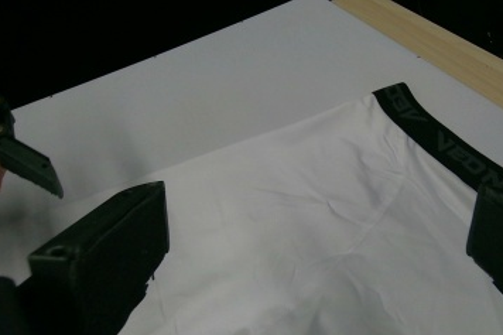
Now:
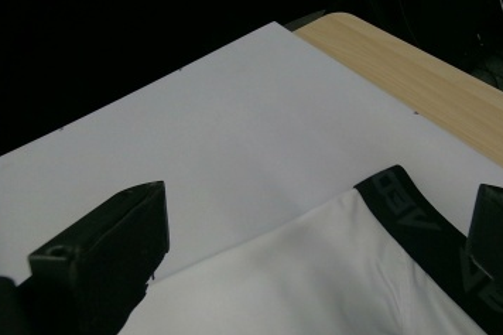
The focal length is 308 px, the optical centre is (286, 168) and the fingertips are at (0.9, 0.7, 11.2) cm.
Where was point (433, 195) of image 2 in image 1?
[425, 104]
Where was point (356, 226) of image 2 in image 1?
[372, 116]
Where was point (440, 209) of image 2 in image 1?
[428, 111]
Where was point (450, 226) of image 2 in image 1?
[434, 120]
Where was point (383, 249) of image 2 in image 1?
[389, 130]
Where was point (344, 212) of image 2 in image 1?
[364, 107]
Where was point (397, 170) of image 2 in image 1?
[402, 86]
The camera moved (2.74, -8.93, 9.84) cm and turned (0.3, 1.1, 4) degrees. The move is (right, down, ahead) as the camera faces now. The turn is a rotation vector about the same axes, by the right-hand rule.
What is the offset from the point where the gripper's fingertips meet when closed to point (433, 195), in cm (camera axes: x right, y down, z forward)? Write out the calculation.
Match in image 1: (425, 104)
Lens distortion: small
Corrected for the turn = (425, 104) rotated by (-0.3, -1.1, -4) degrees = (413, 97)
Shift in y = 97 − 195 = -98 px
Pixels from centre = 97 − 168 = -71 px
Depth = (focal length × move down − pixels from centre × move ahead) / shift = (308 × (-8.93) − (-71) × 9.84) / (-98) = (-2750.44 − (-698.64)) / (-98) = -2051.8 / (-98) = 20.9 cm
Right of the camera = (x − centre x) × depth / focal length = (433 − 286) × 20.9 / 308 = 10.0 cm
Down from the camera = (y − centre y) × depth / focal length = (195 − 168) × 20.9 / 308 = 1.8 cm
From the fingertips = (right, down, depth) − fingertips = (10.0, 1.8, 20.9) − (0.9, 0.7, 11.2) = (9.1, 1.1, 9.7) cm
Is that point where the fingertips would close? no
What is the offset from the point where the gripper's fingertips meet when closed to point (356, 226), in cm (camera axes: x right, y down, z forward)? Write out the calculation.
Match in image 1: (372, 116)
Lens distortion: small
Corrected for the turn = (372, 116) rotated by (-0.3, -1.1, -4) degrees = (362, 112)
Shift in y = 112 − 226 = -114 px
Pixels from centre = 112 − 168 = -56 px
Depth = (focal length × move down − pixels from centre × move ahead) / shift = (308 × (-8.93) − (-56) × 9.84) / (-114) = (-2750.44 − (-551.04)) / (-114) = -2199.4 / (-114) = 19.3 cm
Right of the camera = (x − centre x) × depth / focal length = (356 − 286) × 19.3 / 308 = 4.4 cm
Down from the camera = (y − centre y) × depth / focal length = (226 − 168) × 19.3 / 308 = 3.6 cm
From the fingertips = (right, down, depth) − fingertips = (4.4, 3.6, 19.3) − (0.9, 0.7, 11.2) = (3.5, 2.9, 8.1) cm
Is that point where the fingertips would close? no
